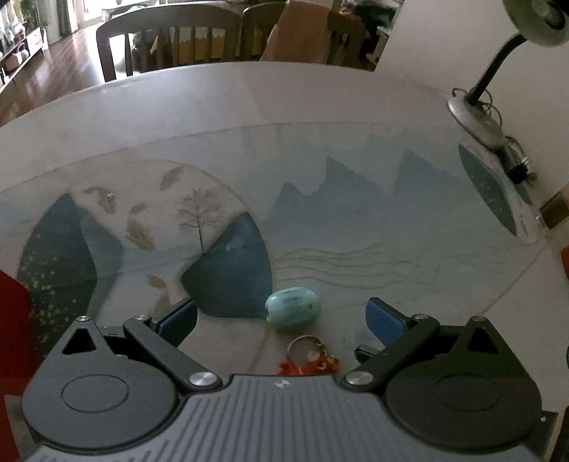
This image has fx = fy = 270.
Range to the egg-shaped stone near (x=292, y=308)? Roughly 6.9 in from the viewpoint.
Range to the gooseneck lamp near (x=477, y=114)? Roughly 17.1 in from the viewpoint.
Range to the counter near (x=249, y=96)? Roughly 12.5 in from the viewpoint.
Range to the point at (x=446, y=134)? Roughly 15.4 in from the viewpoint.
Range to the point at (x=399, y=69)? Roughly 33.1 in from the viewpoint.
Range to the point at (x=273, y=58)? Roughly 29.2 in from the viewpoint.
